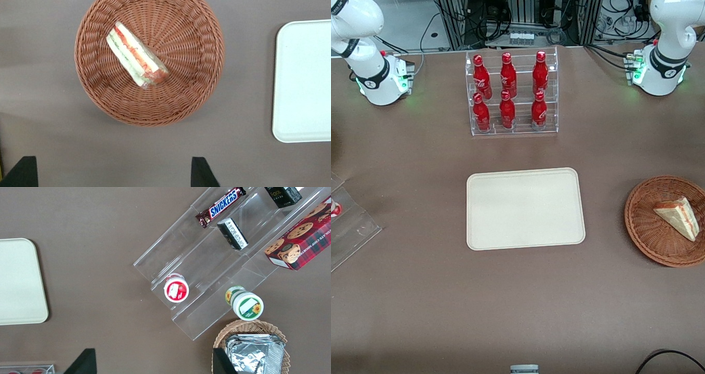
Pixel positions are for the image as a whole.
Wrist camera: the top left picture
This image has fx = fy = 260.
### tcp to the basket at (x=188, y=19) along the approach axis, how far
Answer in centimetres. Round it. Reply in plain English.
Along the tool axis, the basket at (x=188, y=19) sits beyond the tool tip by 39 centimetres.

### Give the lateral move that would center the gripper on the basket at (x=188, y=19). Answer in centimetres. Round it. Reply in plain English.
With respect to the gripper tips, the lateral displacement of the basket at (x=188, y=19) is 12 centimetres right.

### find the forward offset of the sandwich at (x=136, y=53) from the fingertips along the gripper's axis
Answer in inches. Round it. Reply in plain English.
Counting only the direction the gripper points, the sandwich at (x=136, y=53) is ahead of the jaw tips by 13 inches.

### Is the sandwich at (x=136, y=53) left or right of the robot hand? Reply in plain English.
To line up with the sandwich at (x=136, y=53), the gripper must shift right.

